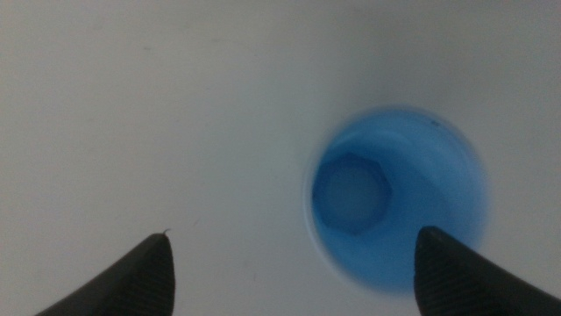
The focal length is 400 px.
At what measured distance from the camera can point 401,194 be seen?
21.9cm

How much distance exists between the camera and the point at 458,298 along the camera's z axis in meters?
0.09

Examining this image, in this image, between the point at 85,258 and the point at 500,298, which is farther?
the point at 85,258

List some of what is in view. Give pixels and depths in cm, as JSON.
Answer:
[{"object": "table", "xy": [294, 262], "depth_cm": 22.5}]

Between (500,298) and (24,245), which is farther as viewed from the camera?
(24,245)

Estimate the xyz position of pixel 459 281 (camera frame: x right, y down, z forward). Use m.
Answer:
(0.040, 0.028, 0.092)

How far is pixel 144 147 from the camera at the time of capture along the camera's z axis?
22.5cm

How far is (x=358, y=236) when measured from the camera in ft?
0.74

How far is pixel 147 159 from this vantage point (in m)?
0.22

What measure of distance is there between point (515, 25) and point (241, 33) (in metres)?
0.17

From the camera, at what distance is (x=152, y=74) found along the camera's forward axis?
22.7 centimetres

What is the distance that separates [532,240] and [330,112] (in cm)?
13.9

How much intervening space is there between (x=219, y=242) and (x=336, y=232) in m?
0.07

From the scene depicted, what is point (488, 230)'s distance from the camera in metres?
0.23

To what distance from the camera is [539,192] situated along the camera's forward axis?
234 mm

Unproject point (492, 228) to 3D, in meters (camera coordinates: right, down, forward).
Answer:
(0.120, 0.040, 0.231)

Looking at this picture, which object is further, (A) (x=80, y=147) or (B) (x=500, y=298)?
(A) (x=80, y=147)

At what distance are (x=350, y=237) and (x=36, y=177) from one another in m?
0.18
